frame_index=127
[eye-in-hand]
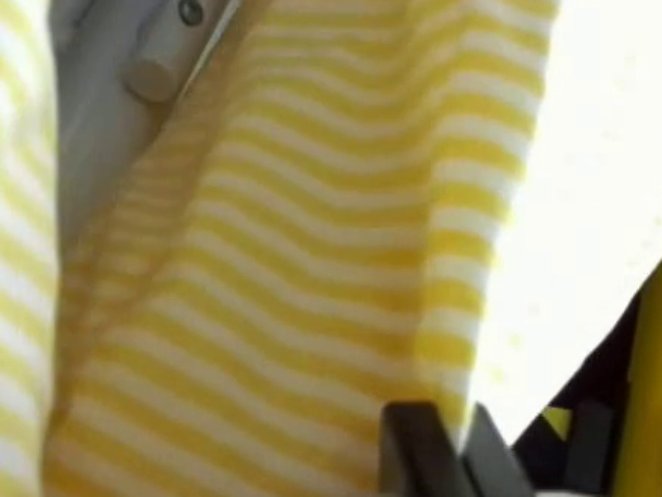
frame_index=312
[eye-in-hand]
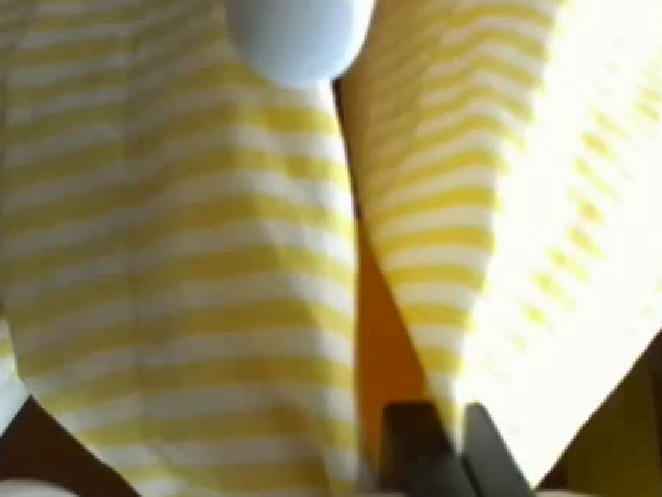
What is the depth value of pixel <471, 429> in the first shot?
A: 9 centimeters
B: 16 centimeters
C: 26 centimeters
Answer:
B
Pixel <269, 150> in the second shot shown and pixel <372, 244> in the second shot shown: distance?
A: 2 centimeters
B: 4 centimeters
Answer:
A
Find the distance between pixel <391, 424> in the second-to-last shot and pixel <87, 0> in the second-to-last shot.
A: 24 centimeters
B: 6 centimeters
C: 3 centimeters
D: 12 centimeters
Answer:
A
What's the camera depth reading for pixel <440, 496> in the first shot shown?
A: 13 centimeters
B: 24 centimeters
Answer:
A
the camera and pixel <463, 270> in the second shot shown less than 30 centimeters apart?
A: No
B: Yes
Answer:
B
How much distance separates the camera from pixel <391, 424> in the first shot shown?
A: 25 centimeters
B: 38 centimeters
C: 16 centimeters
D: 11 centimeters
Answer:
C
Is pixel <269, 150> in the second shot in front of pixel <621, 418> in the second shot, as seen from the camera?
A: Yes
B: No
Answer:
A
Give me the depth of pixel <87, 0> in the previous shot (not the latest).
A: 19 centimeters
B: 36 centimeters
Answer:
B
